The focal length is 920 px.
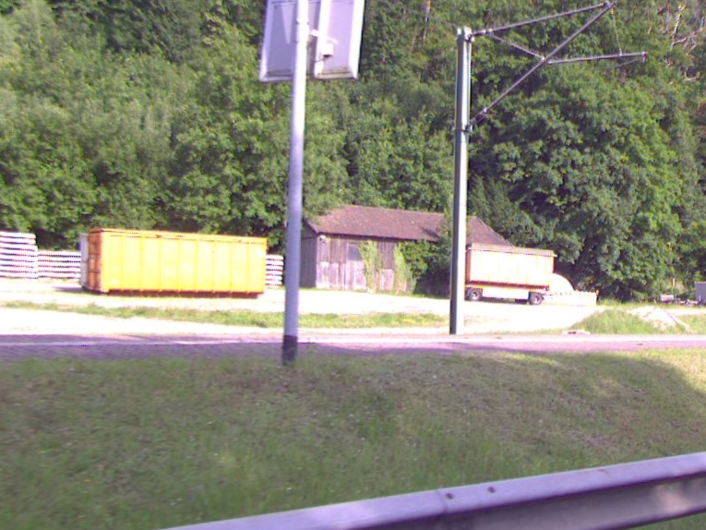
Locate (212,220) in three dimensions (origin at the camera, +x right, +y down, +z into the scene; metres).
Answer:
(-9.14, -2.81, 63.64)

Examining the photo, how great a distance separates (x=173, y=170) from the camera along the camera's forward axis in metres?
70.5

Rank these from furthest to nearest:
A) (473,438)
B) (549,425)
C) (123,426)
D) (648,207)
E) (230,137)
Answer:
(648,207)
(230,137)
(549,425)
(473,438)
(123,426)

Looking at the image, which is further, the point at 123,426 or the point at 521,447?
the point at 521,447

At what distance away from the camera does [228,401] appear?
651cm

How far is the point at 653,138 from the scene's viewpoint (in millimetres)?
77039

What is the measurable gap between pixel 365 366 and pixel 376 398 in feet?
2.05

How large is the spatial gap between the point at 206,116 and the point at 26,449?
2443 inches

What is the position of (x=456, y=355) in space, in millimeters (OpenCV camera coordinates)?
(995, 837, 8669)

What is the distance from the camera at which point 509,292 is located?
60.2m

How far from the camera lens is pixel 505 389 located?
8047 millimetres

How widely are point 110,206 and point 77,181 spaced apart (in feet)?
10.3

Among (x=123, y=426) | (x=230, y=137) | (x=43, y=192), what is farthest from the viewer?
(x=230, y=137)

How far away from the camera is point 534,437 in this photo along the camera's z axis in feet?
24.2

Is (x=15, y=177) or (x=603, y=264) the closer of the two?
(x=15, y=177)

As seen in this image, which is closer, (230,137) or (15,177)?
(15,177)

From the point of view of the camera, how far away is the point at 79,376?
627 cm

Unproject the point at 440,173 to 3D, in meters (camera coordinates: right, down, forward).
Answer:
(7.34, -7.25, 75.47)

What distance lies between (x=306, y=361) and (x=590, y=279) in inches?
2871

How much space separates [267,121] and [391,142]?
50.6 feet

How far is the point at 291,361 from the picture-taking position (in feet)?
24.5

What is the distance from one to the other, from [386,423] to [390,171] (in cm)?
6943

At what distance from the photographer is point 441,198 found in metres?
74.5
